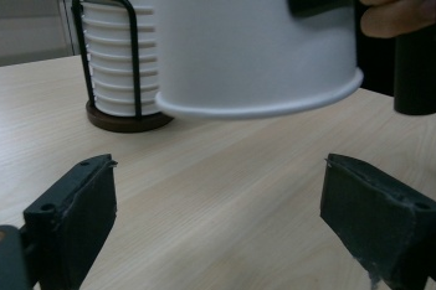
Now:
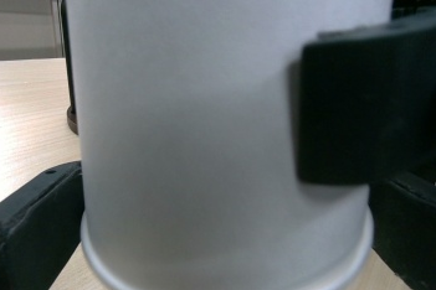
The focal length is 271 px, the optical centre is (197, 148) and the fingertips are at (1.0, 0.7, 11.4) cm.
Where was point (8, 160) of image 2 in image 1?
[36, 155]
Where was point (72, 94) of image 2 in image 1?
[90, 89]
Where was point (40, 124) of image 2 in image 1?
[61, 120]
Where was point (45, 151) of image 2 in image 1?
[70, 145]
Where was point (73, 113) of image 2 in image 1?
[93, 105]
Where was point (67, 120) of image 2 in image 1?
[87, 114]
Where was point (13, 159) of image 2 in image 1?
[41, 154]
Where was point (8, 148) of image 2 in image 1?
[34, 144]
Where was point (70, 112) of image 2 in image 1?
[88, 106]
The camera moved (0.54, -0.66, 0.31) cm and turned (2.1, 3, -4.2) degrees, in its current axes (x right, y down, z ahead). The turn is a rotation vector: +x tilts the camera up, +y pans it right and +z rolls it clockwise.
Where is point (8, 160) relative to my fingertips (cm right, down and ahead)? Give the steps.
In image 1: (36, 155)
Lens distortion: small
With the camera's turn undone = (36, 155) rotated by (-2.1, -3, 4.2) degrees = (16, 153)
Disparity in x = 16 − 8 = 8 px, too small to triangulate
Depth by eye ≈ 23.3 cm
Right of the camera ≈ -16.5 cm
Down from the camera ≈ 1.0 cm
Offset = (right, down, depth) − fingertips = (-16.5, 1.0, 23.3) − (1.0, 0.7, 11.4) = (-17.5, 0.3, 11.9) cm
If I closed now, would that point be between the fingertips? no
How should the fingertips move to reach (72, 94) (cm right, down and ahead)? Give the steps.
In image 1: (90, 89)
Lens distortion: small
With the camera's turn undone = (90, 89) rotated by (-2.1, -3, 4.2) degrees = (79, 90)
Disparity in x = 79 − 72 = 7 px, too small to triangulate
Depth by eye ≈ 28.4 cm
Right of the camera = (x − centre x) × depth ÷ focal length = (72 − 197) × 28.4 ÷ 271 = -13.1 cm
Down from the camera = (y − centre y) × depth ÷ focal length = (94 − 148) × 28.4 ÷ 271 = -5.7 cm
Offset = (right, down, depth) − fingertips = (-13.1, -5.7, 28.4) − (1.0, 0.7, 11.4) = (-14.1, -6.4, 17.0) cm
If I closed now, would that point be between the fingertips? no
